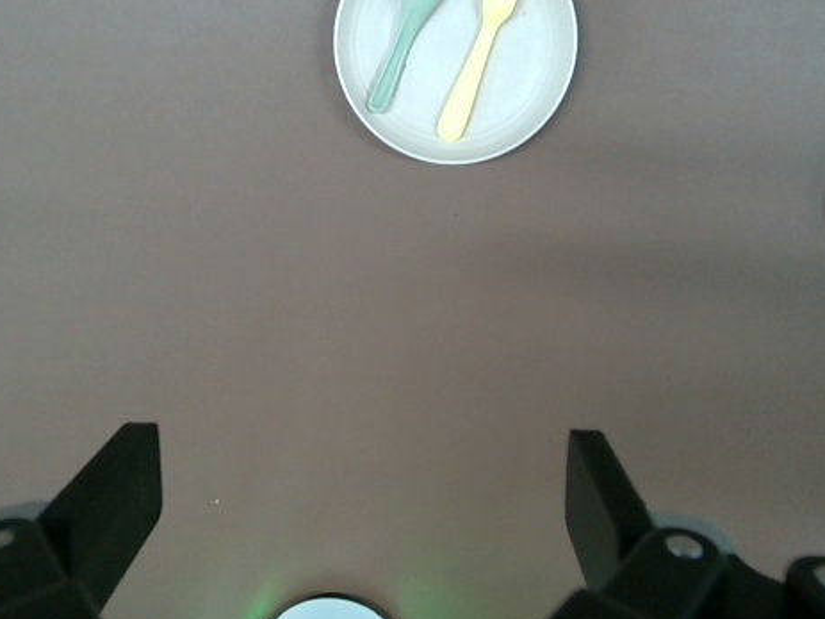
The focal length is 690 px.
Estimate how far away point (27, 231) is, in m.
0.64
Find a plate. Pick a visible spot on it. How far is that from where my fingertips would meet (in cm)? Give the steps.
Where the fingertips would meet: at (365, 468), depth ≈ 16.4 cm
Plate: at (528, 75), depth ≈ 59.0 cm
Ahead = object depth − fingertip depth = 59.0 − 16.4 = 42.6 cm
Right of the fingertips ≈ 11.3 cm
Down from the fingertips ≈ -17.5 cm
Total distance = √(ahead² + right² + down²) = √(42.6² + 11.3² + (-17.5)²) = 47.4 cm
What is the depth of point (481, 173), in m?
0.61
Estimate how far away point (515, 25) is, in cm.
58.2
